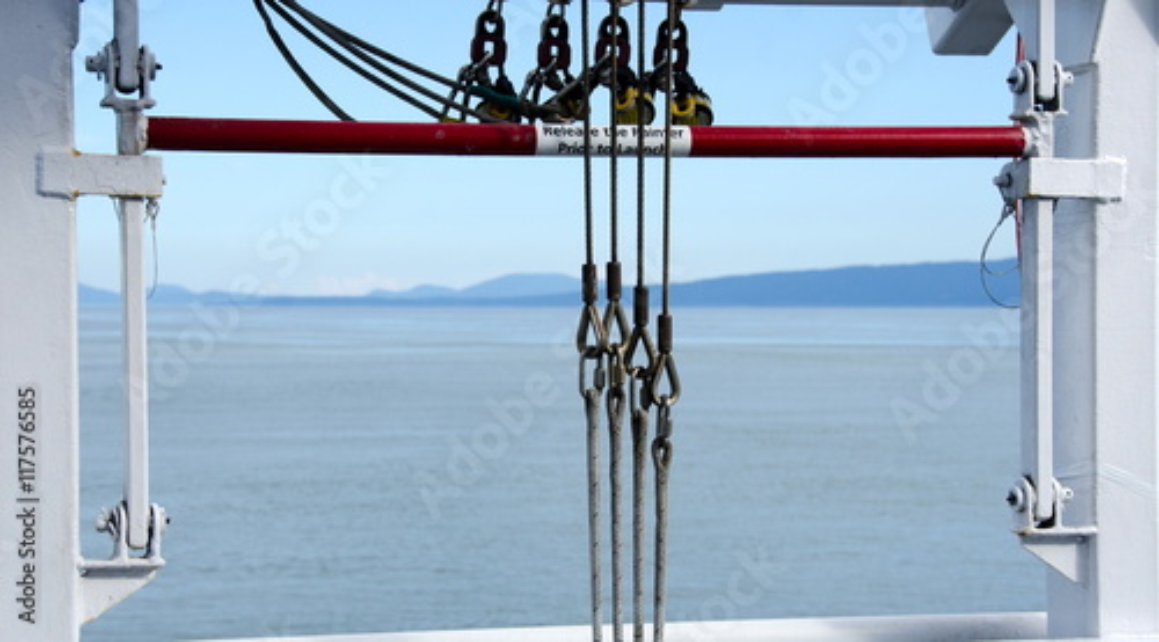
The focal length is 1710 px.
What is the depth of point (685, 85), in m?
3.50
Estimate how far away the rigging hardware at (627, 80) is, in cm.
342.3
